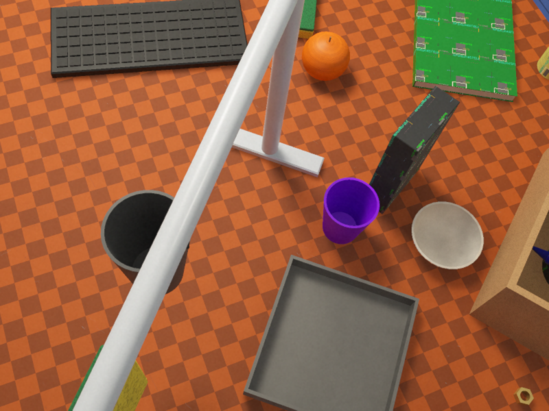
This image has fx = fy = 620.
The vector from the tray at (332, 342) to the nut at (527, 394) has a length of 25.5 centimetres.
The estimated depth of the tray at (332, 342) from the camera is 80.2 centimetres.
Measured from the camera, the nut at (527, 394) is 79.3 centimetres away.
